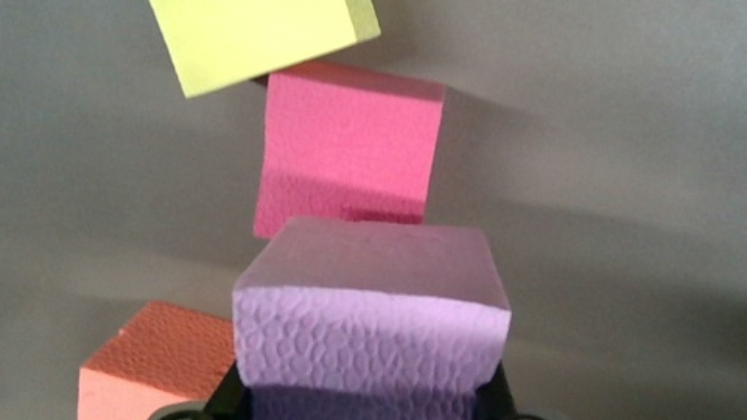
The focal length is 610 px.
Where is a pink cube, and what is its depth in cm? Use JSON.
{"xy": [350, 153], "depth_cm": 20.7}
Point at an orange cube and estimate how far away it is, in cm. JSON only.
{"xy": [156, 364], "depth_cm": 25.5}
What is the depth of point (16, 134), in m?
0.281
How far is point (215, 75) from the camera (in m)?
0.205
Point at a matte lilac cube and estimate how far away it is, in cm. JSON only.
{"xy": [369, 377], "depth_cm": 13.1}
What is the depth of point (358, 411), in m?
0.133
